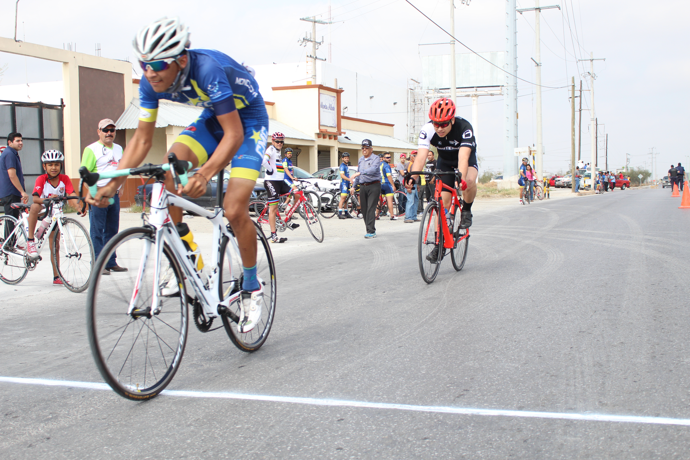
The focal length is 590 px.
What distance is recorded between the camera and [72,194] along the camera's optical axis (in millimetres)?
7664

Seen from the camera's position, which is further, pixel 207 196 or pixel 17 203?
pixel 207 196

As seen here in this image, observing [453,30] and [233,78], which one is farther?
[453,30]

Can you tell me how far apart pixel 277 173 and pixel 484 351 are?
25.9 feet

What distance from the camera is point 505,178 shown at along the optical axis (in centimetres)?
4303

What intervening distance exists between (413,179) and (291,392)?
3672 mm

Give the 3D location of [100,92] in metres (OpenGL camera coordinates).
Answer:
(-9.13, 5.14, -21.91)

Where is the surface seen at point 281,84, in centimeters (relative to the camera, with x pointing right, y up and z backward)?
(-603, 1371, -5522)

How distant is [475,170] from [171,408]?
495 centimetres

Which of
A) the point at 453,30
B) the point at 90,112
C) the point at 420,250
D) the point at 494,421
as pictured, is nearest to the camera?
the point at 494,421

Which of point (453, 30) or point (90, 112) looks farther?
point (453, 30)

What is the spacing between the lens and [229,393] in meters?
3.26

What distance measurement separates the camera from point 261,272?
4.15 meters

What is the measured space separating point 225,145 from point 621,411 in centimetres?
254

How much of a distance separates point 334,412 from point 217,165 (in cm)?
150

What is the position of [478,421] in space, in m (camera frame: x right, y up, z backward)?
(0.65, -0.93, -2.84)

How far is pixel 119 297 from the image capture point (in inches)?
121

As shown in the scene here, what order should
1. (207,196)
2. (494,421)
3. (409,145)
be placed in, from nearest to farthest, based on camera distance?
(494,421), (207,196), (409,145)

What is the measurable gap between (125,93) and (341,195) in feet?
35.8

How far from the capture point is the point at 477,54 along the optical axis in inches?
1646

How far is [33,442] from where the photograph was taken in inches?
107

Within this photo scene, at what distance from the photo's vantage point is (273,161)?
11.1 m

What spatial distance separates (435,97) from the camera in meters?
67.0
